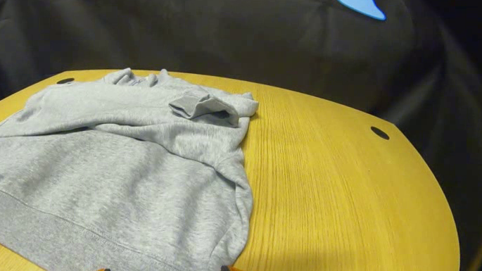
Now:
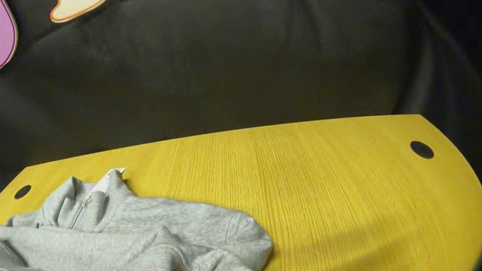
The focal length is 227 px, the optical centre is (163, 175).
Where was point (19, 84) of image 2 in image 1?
[97, 9]
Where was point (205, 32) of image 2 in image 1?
[248, 16]
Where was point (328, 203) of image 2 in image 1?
[292, 119]
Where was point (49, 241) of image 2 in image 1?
[109, 92]
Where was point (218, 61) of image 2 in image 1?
[249, 35]
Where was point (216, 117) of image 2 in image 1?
[234, 69]
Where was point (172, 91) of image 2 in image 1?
[212, 44]
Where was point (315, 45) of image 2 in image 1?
[317, 45]
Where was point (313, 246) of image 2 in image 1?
[278, 126]
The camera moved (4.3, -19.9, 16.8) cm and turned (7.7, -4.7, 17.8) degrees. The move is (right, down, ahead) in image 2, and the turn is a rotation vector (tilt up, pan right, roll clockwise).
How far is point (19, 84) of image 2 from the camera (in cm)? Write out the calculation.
In image 1: (97, 9)
Lens distortion: too large to triangulate
Estimated depth ≈ 45.6 cm
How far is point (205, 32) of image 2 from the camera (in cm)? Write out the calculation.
In image 1: (248, 16)
Lens distortion: too large to triangulate
Estimated depth ≈ 32.7 cm
